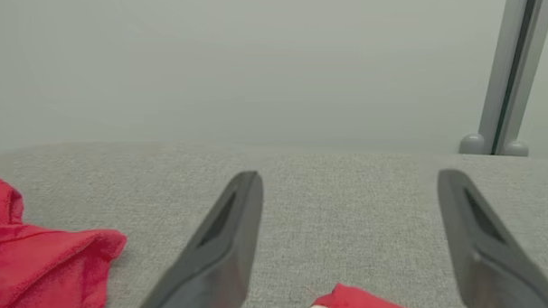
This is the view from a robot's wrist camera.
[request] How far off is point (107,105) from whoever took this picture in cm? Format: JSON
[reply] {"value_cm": 80.5}
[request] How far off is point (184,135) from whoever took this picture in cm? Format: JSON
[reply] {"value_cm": 80.4}
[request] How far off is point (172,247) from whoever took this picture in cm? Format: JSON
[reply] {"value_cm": 29.2}
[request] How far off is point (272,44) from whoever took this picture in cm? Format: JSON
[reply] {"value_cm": 69.1}
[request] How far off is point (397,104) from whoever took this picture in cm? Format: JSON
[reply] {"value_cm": 69.5}
